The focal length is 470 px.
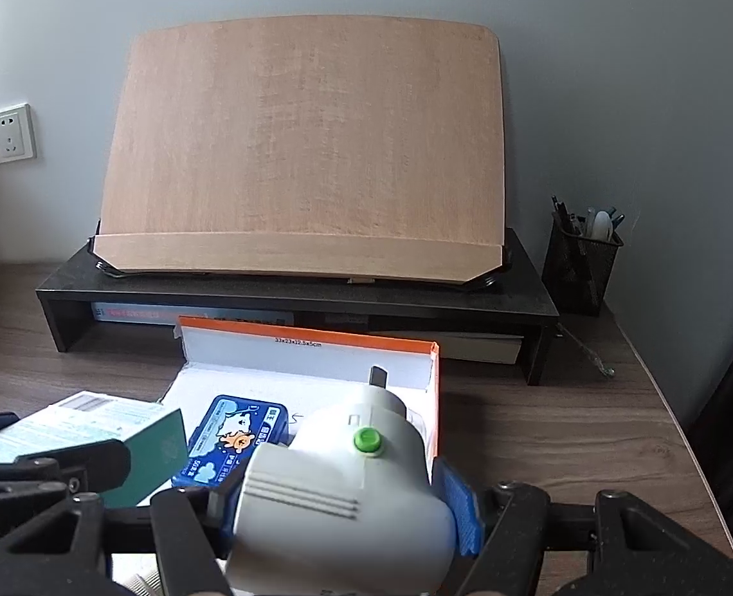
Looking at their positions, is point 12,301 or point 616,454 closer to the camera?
point 616,454

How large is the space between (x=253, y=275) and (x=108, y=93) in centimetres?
34.3

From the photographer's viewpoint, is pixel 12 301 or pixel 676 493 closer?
pixel 676 493

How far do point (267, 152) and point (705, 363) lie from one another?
0.730m

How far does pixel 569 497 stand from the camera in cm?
30.9

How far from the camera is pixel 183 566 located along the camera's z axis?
0.198ft

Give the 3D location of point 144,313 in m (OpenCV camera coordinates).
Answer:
(-0.230, 0.013, 0.464)

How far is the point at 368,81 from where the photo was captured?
0.427 m

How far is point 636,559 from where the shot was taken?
57 mm

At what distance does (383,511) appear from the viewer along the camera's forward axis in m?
0.096

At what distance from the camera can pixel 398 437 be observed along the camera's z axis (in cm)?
11.7

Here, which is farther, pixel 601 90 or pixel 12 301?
pixel 12 301

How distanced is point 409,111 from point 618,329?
1.108 feet

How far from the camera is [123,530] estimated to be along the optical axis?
0.253 ft

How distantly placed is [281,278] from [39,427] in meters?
0.262

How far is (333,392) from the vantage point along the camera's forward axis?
0.394m

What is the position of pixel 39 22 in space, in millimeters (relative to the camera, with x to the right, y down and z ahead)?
(-421, -383, 448)

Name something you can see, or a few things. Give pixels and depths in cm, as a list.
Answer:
- pen cup (581, 270): 50.8 cm
